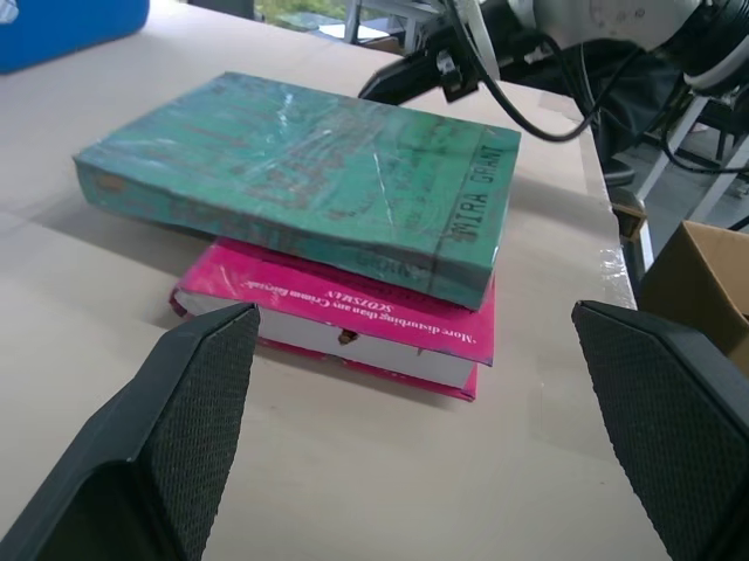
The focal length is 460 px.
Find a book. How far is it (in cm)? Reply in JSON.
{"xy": [389, 193], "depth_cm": 24.8}
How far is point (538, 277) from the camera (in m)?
0.290
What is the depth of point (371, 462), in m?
0.184
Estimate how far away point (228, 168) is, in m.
0.244
